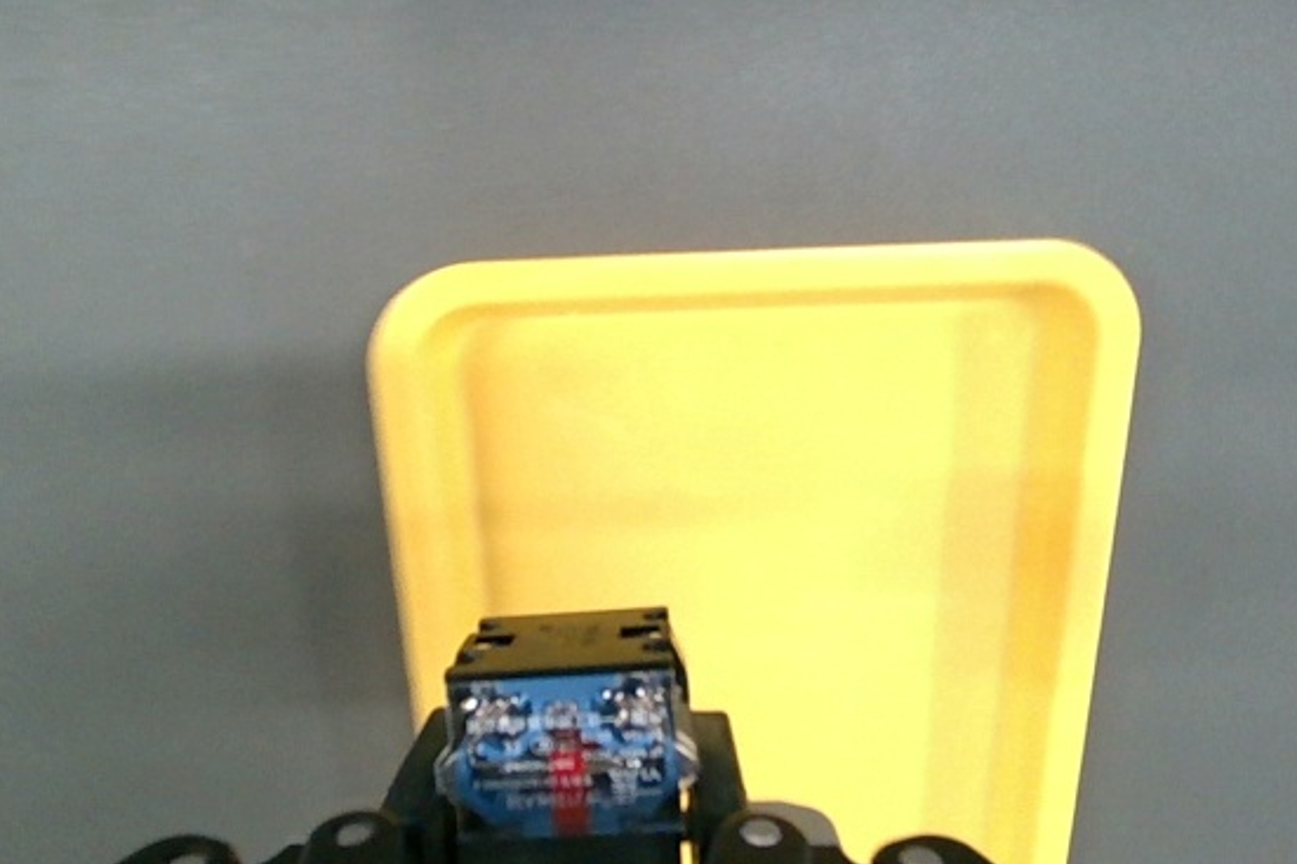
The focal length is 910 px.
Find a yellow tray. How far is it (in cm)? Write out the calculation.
Location: (846, 455)
Edge pixels: (385, 479), (1106, 579)
Apparent size = sqrt((1106 - 385)^2 + (579 - 479)^2) = 728 px
Actual size: about 27.2 cm
Distance = focal length * actual size / apparent size = 910 * 27.2 / 728 = 34.0 cm
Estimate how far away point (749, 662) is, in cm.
38.3
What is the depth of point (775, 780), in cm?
40.3
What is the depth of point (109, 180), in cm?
32.4
